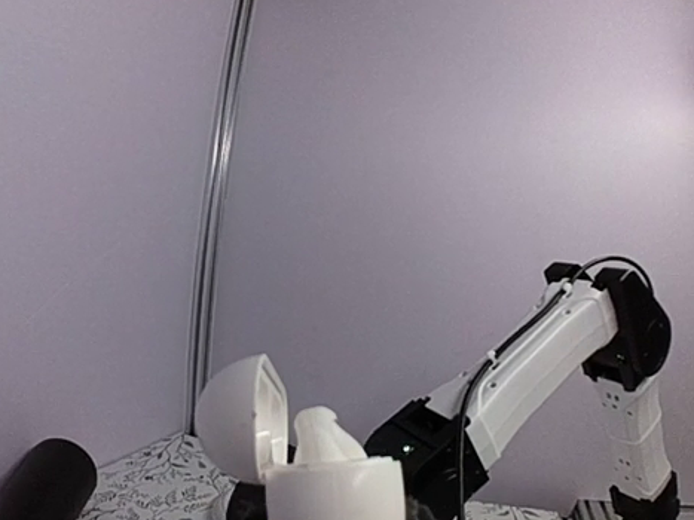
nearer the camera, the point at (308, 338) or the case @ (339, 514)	The case @ (339, 514)
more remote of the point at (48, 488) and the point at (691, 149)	The point at (691, 149)
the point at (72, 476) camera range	52 cm
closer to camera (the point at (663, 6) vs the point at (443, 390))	The point at (443, 390)
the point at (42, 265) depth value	57 cm
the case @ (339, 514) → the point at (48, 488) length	56 cm
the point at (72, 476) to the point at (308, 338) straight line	48 cm
